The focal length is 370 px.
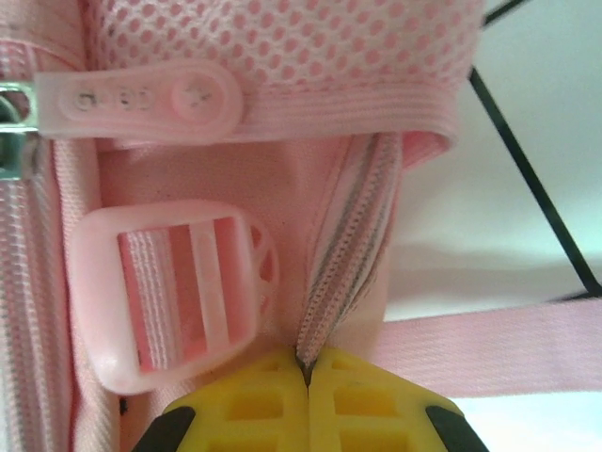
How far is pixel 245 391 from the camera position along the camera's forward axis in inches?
2.74

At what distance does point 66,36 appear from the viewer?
86 mm

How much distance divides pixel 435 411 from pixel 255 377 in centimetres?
3.4

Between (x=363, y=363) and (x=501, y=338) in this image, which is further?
(x=501, y=338)

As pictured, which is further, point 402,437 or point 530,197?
point 530,197

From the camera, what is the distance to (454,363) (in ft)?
0.441

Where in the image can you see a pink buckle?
(174,287)

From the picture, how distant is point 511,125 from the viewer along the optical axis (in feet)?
0.425

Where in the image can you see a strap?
(489, 344)

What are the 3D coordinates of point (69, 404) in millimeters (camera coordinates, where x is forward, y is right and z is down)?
(99, -63, 47)

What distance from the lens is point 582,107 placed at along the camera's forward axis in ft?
0.395

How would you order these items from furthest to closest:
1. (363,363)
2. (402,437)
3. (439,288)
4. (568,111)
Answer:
(439,288) > (568,111) > (363,363) > (402,437)

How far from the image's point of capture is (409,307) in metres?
0.147

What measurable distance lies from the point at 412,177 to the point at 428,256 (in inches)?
1.23

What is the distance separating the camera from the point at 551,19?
0.403ft

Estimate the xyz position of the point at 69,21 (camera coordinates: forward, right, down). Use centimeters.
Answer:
(8.6, -5.4, -4.9)

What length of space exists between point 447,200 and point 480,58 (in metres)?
0.052

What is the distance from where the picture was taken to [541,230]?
0.130 meters

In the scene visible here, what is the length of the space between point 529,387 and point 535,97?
10.2cm
